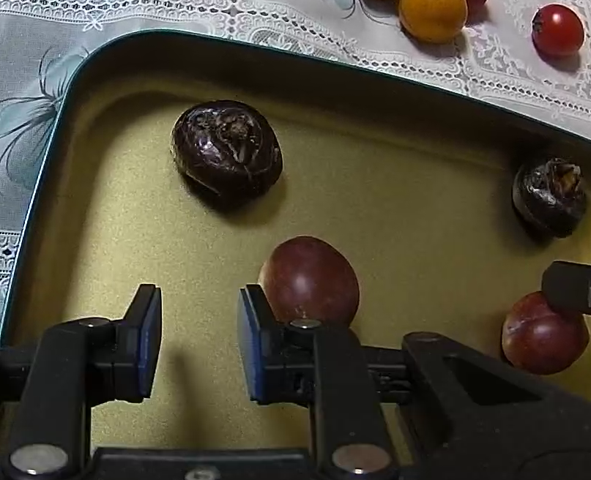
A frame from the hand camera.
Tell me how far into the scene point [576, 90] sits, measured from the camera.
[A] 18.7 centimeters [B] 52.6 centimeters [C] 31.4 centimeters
C
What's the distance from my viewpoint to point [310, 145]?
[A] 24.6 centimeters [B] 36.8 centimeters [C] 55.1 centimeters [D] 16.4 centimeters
A
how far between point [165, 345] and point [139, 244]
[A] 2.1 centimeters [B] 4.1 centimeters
B
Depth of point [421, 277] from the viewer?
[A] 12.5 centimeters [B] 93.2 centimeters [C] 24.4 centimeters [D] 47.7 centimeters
C
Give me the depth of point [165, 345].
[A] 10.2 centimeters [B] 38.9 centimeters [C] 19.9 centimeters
C
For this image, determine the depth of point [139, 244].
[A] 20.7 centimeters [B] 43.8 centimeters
A
